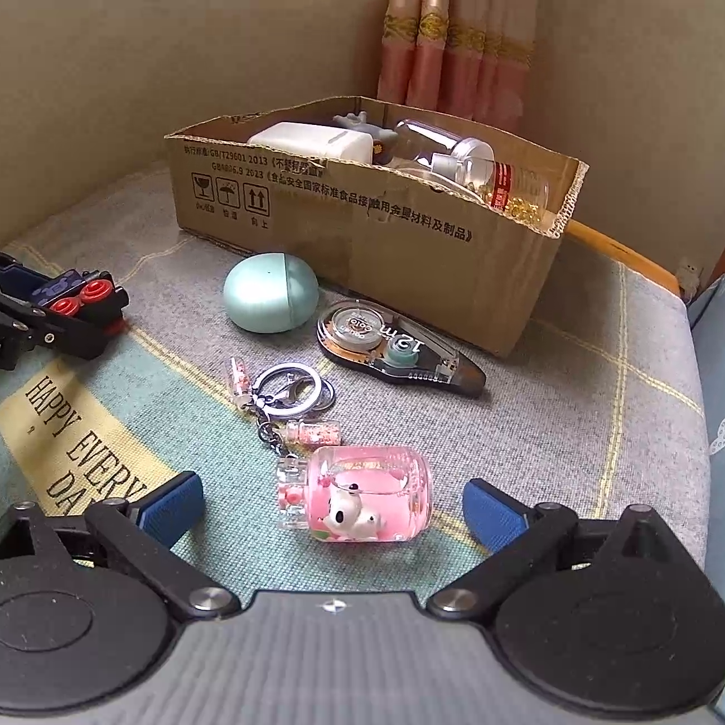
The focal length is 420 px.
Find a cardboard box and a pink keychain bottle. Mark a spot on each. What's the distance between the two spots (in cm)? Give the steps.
Cardboard box: pixel (439, 257), depth ~ 18.3 cm
Pink keychain bottle: pixel (349, 492), depth ~ 12.2 cm
Gap in the image plane ~ 10.1 cm
Depth gap = 18.3 - 12.2 = 6.1 cm
Straight-line distance = sqrt(gap in the image plane**2 + depth gap**2) = sqrt(10.1**2 + 6.1**2) = 11.8 cm
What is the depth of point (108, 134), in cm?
33.0
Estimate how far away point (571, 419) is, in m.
0.181
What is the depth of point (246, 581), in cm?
12.8
